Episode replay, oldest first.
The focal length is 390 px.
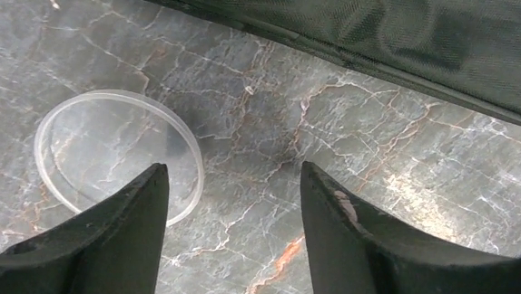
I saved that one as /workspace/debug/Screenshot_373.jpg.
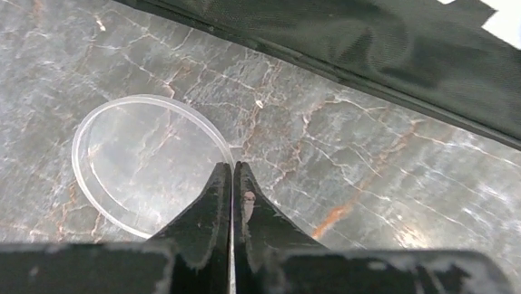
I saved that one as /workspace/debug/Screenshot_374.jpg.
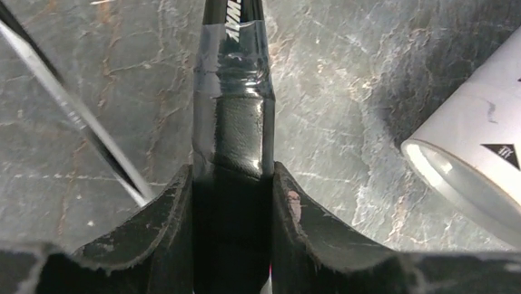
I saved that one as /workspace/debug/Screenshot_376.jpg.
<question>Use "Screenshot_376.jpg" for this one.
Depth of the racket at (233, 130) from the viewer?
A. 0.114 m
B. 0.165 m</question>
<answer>A. 0.114 m</answer>
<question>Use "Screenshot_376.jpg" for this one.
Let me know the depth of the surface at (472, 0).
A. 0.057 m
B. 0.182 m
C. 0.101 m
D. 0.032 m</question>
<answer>B. 0.182 m</answer>
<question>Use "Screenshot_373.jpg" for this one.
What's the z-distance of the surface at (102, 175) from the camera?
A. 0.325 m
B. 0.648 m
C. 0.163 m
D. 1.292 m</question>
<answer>C. 0.163 m</answer>
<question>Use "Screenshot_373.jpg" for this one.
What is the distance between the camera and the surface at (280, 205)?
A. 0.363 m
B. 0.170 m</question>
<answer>B. 0.170 m</answer>
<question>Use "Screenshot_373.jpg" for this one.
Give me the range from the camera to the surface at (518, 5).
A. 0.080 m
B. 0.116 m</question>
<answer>B. 0.116 m</answer>
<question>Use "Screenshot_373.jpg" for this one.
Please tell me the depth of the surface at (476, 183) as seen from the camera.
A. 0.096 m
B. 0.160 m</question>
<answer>B. 0.160 m</answer>
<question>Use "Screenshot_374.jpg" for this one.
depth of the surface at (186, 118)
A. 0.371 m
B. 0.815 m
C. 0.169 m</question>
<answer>C. 0.169 m</answer>
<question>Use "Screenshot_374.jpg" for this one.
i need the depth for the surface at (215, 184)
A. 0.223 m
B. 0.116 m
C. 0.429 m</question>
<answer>B. 0.116 m</answer>
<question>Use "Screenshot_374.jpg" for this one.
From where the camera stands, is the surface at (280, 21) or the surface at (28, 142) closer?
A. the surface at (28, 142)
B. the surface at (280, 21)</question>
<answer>B. the surface at (280, 21)</answer>
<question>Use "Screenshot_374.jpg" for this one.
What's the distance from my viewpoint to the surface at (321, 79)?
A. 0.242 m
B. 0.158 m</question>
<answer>B. 0.158 m</answer>
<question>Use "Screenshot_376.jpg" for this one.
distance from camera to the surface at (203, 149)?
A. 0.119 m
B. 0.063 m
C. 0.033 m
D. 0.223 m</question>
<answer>A. 0.119 m</answer>
